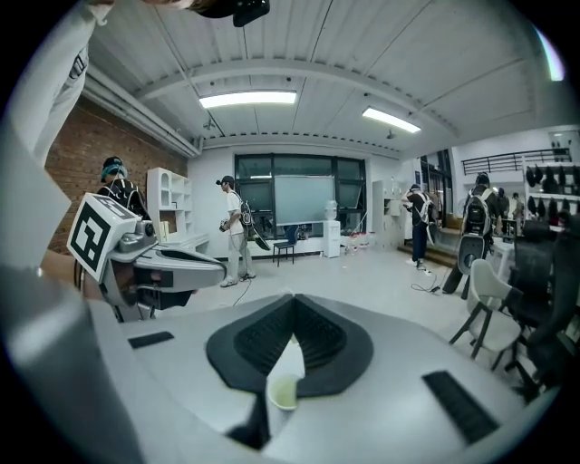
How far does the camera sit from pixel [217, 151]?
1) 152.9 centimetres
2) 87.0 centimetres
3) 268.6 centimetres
3) 268.6 centimetres
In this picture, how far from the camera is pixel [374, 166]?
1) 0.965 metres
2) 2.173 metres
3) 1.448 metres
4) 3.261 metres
4) 3.261 metres
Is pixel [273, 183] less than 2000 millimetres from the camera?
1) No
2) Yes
1) No
